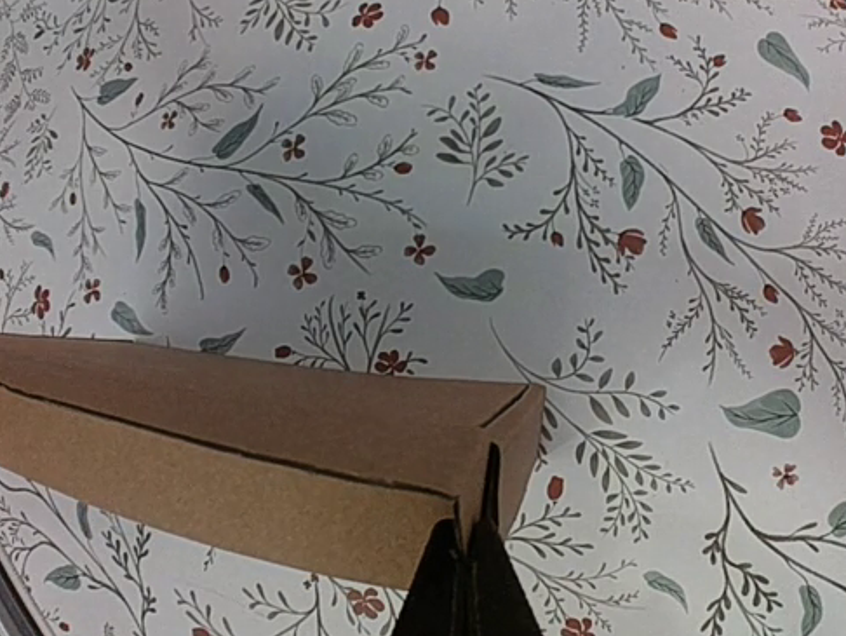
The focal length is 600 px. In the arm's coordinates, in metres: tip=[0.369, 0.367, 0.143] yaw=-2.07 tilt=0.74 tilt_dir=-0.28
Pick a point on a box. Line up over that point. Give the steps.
Box: at (305, 467)
Going straight down, the gripper lands at: (528, 469)
Gap right in the image ≈ -0.026 m
Gap up in the image ≈ 0.013 m
Image right, in the arm's axes = (cos(yaw), sin(yaw)) = (cos(-2.07), sin(-2.07)) = (-0.479, -0.878)
Image up, in the arm's axes = (-sin(yaw), cos(yaw)) = (0.878, -0.479)
Move = gap right × image right + gap up × image up = -0.026 × (-0.479, -0.878) + 0.013 × (0.878, -0.479) = (0.024, 0.017) m
New position = tip + move = (0.369, 0.367) + (0.024, 0.017) = (0.393, 0.384) m
Length of the move = √(0.024² + 0.017²) = 0.029 m
Already lined up (within 0.02 m)? 0.029 ≥ 0.02, so no
